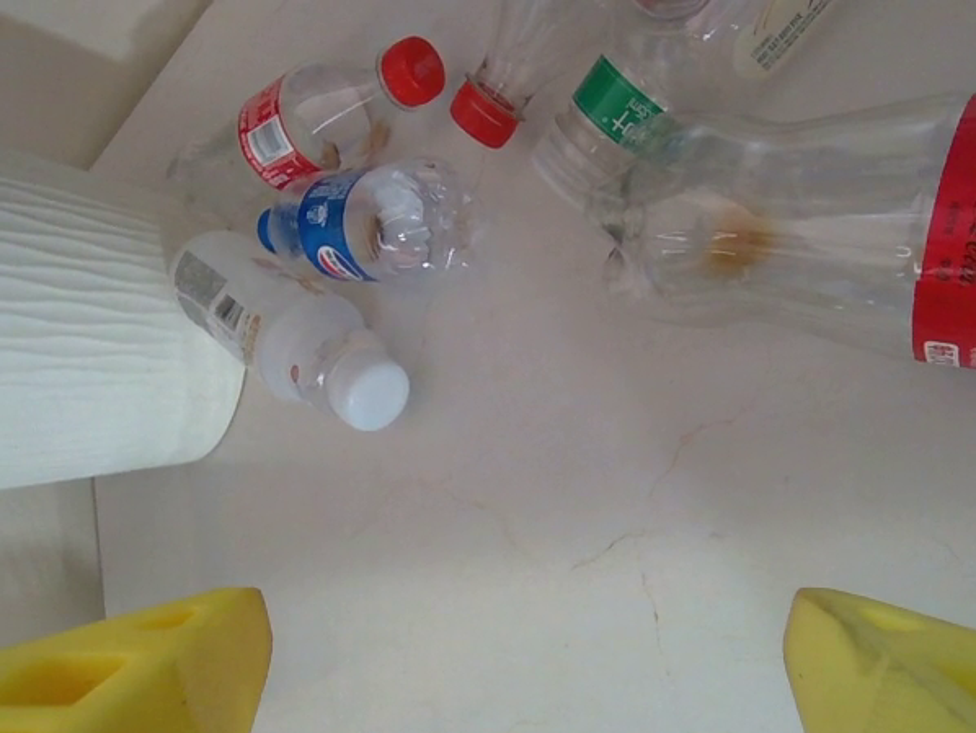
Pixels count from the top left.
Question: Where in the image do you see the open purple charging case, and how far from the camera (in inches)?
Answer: I can't spot any open purple charging case.

